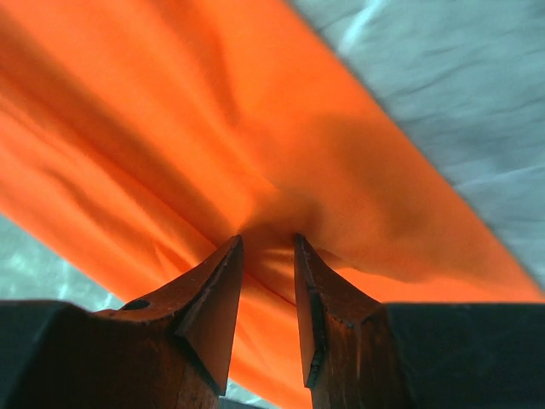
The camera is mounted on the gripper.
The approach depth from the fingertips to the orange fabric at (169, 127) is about two centimetres.
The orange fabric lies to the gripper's left.
